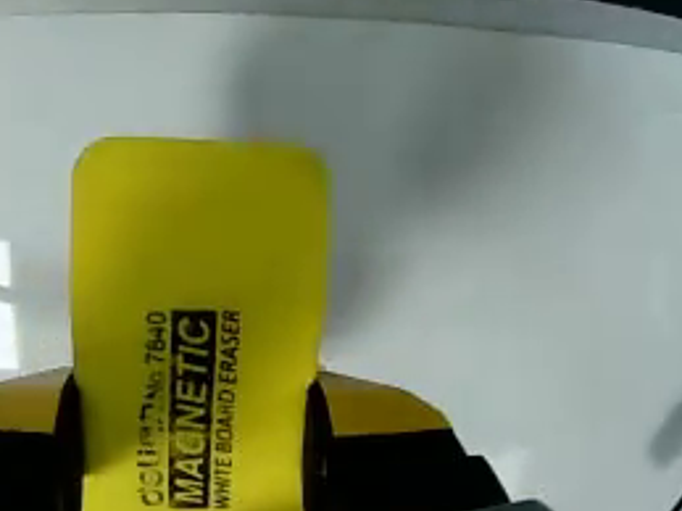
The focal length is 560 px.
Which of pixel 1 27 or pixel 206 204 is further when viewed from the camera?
pixel 1 27

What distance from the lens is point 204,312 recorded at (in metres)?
0.095

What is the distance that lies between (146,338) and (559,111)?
0.626 feet

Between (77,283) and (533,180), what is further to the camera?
(533,180)

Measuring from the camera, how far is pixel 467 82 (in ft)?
0.659

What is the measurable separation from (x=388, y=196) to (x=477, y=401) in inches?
4.16

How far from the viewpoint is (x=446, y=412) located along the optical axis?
0.237 metres

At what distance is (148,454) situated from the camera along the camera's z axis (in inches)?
3.69

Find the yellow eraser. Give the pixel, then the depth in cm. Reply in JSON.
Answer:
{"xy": [204, 288], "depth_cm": 9.4}

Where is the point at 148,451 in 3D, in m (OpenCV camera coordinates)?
(-0.033, 0.037, 0.094)

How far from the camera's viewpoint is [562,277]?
0.236 m

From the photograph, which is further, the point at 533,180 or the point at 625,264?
the point at 625,264

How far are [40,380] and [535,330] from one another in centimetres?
20.7

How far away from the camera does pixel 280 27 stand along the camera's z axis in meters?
0.177

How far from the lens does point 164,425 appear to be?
0.309 feet

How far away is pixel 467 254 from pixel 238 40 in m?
0.119

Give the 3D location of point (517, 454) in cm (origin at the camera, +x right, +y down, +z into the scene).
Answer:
(9.2, 10.1, 25.8)

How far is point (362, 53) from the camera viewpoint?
187 mm
